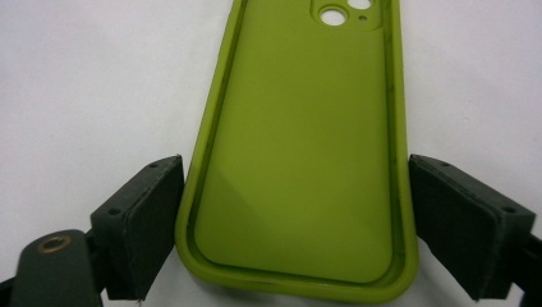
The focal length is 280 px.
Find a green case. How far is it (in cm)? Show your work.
Location: (295, 220)
Opposite edges: (194, 150), (405, 150)
Span in the image = 405 - 194 = 211 px
Physical span ≈ 6.7 cm
Distance = focal length · physical span / span in the image = 280 · 6.7 / 211 = 8.9 cm
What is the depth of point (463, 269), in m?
0.066
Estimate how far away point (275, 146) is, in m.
0.095
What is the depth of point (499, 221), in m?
0.056
